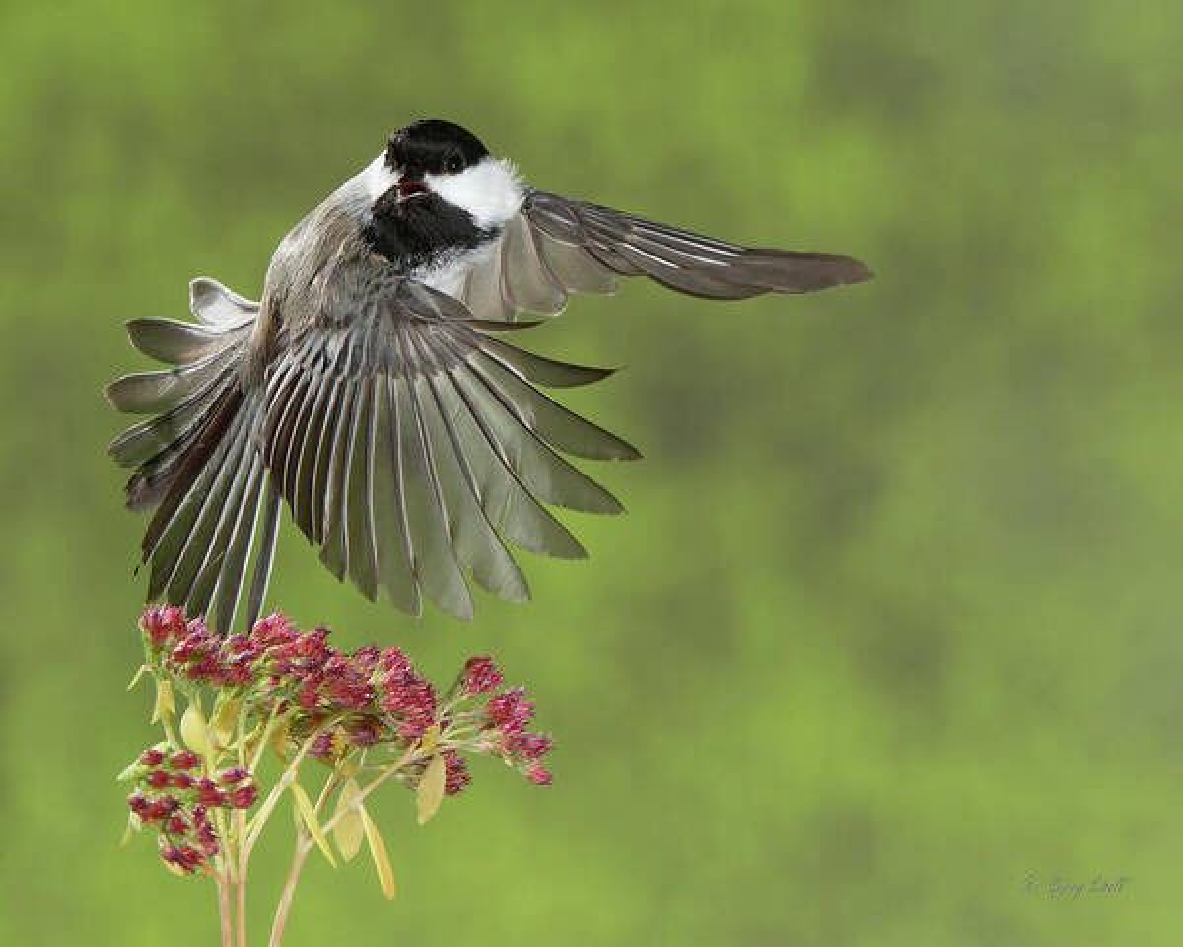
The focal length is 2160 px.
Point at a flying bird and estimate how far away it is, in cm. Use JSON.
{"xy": [397, 381], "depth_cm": 37.2}
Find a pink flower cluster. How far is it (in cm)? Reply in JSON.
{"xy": [349, 689], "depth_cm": 35.1}
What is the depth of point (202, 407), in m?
0.42
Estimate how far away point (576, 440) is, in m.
0.35
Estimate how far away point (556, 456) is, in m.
0.35
